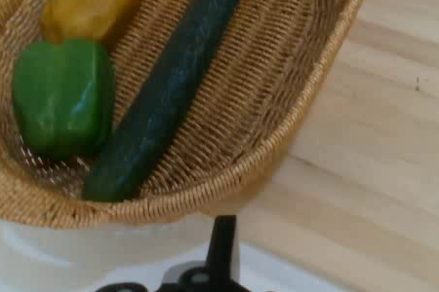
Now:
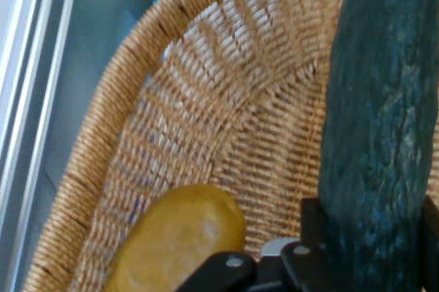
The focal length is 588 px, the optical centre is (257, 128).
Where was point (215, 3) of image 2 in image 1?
out of view
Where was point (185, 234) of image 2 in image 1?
out of view
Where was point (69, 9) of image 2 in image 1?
out of view
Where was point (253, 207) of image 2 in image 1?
[152, 2]
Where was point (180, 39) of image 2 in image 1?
out of view
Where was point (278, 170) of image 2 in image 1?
out of view
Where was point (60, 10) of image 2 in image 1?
out of view
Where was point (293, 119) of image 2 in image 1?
out of view
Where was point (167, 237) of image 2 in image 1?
out of view
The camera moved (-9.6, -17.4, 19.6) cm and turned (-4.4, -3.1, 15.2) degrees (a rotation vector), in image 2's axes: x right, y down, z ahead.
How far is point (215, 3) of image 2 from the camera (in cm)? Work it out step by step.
In image 1: out of view, so can't triangulate
Depth by eye ≈ 32.4 cm
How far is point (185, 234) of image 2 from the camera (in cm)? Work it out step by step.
In image 1: out of view, so can't triangulate
Depth by eye ≈ 28.0 cm
